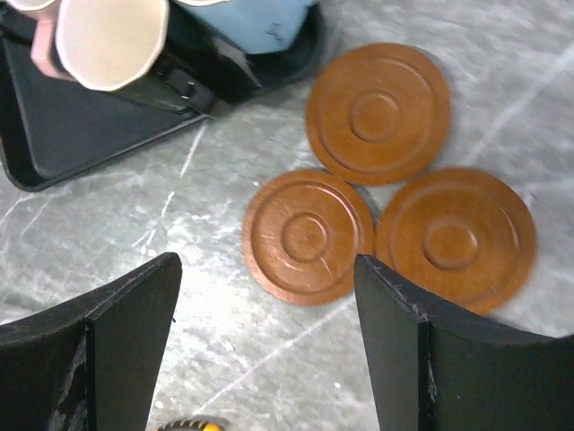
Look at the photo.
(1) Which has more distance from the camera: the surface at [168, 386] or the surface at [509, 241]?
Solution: The surface at [168, 386] sits farther back.
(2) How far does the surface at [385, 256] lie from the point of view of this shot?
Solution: It's about 30 cm away.
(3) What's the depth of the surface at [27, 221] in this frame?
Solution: It's about 41 cm away.
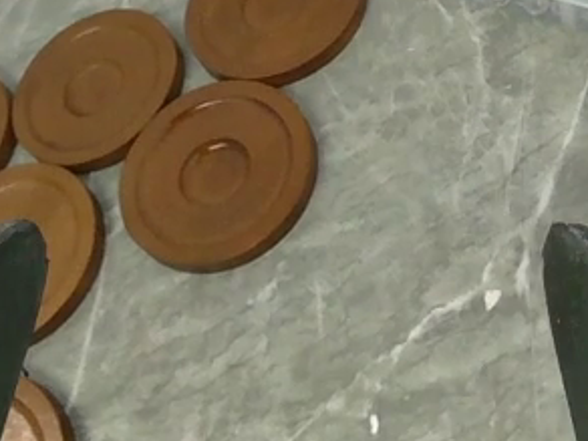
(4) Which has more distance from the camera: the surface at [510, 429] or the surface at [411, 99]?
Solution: The surface at [411, 99] sits farther back.
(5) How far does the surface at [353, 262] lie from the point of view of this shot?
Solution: It's about 42 cm away.
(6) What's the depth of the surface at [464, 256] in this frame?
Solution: It's about 40 cm away.
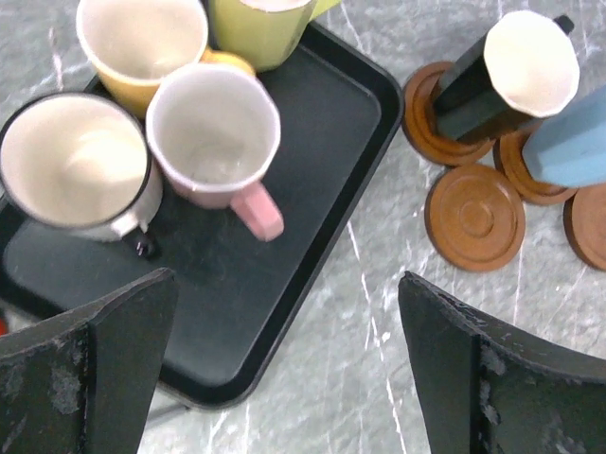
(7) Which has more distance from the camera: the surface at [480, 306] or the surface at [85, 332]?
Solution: The surface at [480, 306] sits farther back.
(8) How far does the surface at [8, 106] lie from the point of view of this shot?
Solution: It's about 33 cm away.
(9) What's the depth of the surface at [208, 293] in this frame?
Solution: It's about 35 cm away.
